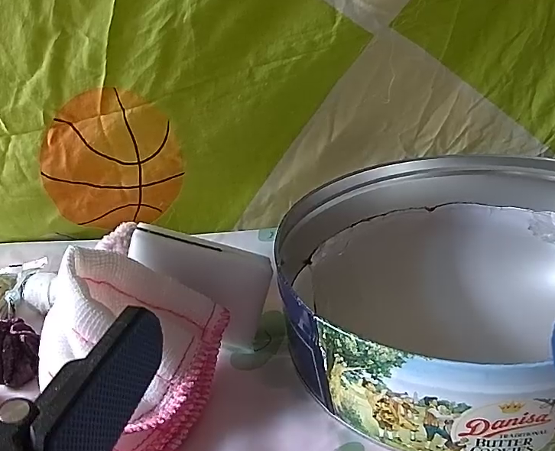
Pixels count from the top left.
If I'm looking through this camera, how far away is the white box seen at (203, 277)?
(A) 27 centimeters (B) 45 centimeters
A
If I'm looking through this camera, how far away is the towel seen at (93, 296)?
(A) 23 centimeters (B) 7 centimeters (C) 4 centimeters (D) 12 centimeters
A
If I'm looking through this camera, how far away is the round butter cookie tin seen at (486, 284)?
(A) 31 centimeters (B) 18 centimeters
A
